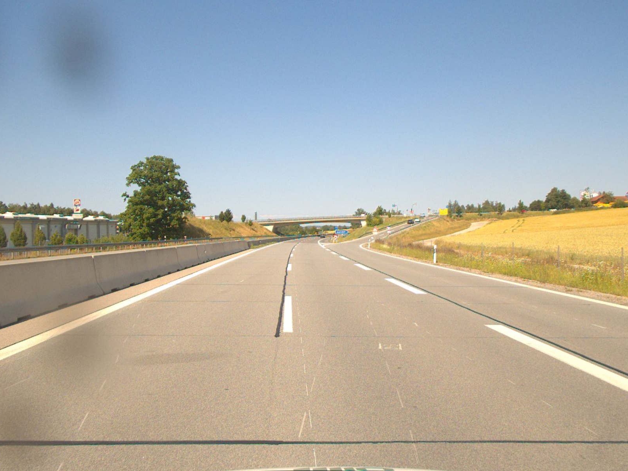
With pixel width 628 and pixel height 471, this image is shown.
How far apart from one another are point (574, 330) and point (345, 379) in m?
5.53

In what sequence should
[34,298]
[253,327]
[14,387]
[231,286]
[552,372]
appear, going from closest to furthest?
1. [14,387]
2. [552,372]
3. [253,327]
4. [34,298]
5. [231,286]

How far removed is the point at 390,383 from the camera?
665 cm

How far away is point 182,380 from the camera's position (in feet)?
21.9

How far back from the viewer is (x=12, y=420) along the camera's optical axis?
17.1 feet

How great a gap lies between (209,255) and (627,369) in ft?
108

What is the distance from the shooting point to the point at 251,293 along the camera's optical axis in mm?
16588

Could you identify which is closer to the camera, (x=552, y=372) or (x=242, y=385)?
(x=242, y=385)

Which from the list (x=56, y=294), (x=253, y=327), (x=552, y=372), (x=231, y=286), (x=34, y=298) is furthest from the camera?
(x=231, y=286)

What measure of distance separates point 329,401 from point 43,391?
109 inches

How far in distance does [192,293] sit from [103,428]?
37.2 ft

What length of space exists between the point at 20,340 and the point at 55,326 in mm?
1420

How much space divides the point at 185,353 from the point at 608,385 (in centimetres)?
495

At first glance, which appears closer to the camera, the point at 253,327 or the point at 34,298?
the point at 253,327

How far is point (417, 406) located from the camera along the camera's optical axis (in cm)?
580

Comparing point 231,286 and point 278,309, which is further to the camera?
point 231,286

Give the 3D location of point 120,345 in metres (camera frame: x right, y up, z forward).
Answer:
(-2.66, -1.44, 8.70)

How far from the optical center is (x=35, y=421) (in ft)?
16.9

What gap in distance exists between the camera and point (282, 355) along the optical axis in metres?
8.05

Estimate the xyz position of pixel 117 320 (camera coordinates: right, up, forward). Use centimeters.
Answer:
(-346, -143, 1117)

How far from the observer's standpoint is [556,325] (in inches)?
436

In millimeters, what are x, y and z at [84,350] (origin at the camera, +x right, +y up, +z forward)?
(-3001, -1437, 8275)

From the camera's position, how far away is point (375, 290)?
18.0m
